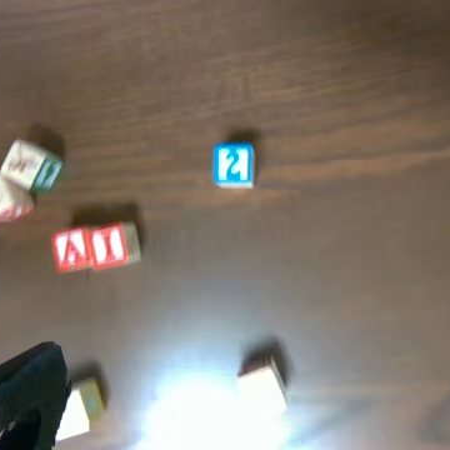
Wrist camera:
Operator: To center the gripper on the cube near (4, 201), go left or right?
Robot: Left.
Operator: how far ahead along the gripper direction is the block near (31, 166)
Robot: 245 millimeters.
Operator: if the hand moves 100 millimeters straight ahead, does it still fall short of the cube near (4, 201)
(Y/N)
Robot: Y.
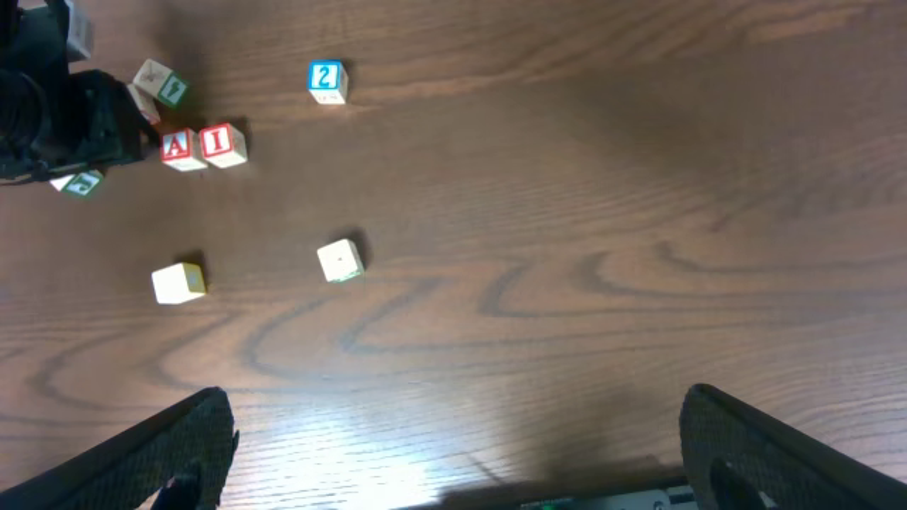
Operator: To center the gripper on the cube near (329, 80), go left or right?
Robot: Left.
Operator: how far ahead along the gripper direction is the cube near (329, 80)
Robot: 395 millimeters.
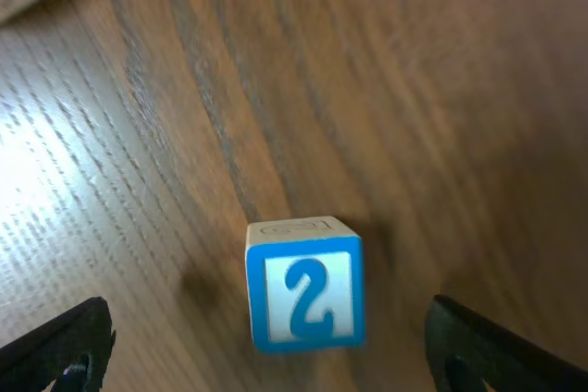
Operator: To center the gripper on the block near (303, 250), go left or right?
Robot: Right.
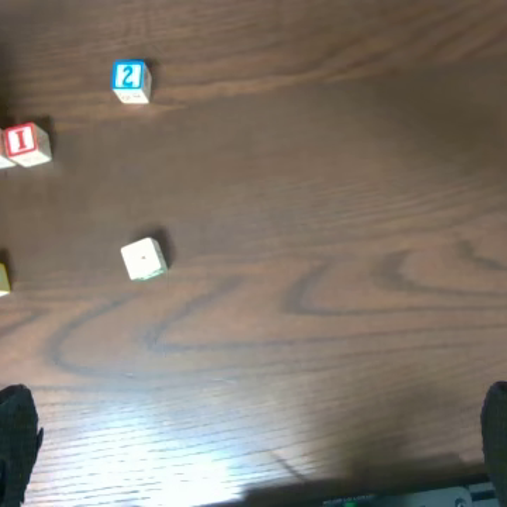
Operator: To center the gripper on the cube near (141, 254), go left or right?
Robot: Left.
